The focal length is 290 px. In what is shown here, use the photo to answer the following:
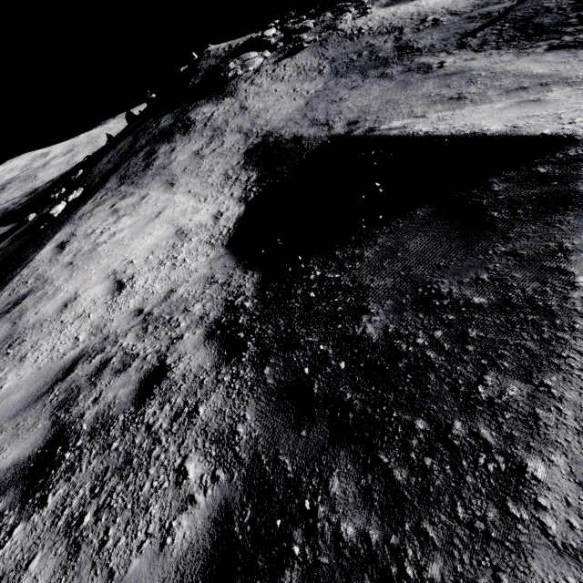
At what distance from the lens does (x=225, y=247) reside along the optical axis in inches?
275

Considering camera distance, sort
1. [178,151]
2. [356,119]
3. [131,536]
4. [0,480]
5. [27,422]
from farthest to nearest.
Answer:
[178,151] → [356,119] → [27,422] → [0,480] → [131,536]

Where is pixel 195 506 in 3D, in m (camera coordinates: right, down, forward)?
(-0.69, 1.54, 2.08)

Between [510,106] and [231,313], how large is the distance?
651 centimetres

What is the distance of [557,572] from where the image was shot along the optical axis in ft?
3.72

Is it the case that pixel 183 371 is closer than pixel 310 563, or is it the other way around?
pixel 310 563

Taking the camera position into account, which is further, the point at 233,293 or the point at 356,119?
the point at 356,119

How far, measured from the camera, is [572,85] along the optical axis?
222 inches

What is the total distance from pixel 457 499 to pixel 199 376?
8.54ft

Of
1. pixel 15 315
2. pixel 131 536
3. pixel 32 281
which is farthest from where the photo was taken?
pixel 32 281

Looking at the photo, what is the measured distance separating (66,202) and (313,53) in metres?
16.6

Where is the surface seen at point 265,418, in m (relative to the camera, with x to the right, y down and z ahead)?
(-0.22, 1.09, 2.49)

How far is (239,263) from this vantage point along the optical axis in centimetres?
581

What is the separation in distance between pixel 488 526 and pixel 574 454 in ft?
1.73

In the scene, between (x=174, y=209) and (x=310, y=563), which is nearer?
(x=310, y=563)

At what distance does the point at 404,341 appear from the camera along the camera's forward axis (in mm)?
2361

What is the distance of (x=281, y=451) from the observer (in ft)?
7.11

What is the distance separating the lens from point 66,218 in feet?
38.5

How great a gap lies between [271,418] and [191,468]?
73 cm

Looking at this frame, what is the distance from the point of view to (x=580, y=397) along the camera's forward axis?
1.51m

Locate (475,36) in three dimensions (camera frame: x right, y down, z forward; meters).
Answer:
(6.90, -9.57, 10.95)

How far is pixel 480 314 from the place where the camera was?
7.17ft

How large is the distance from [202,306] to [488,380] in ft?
13.0
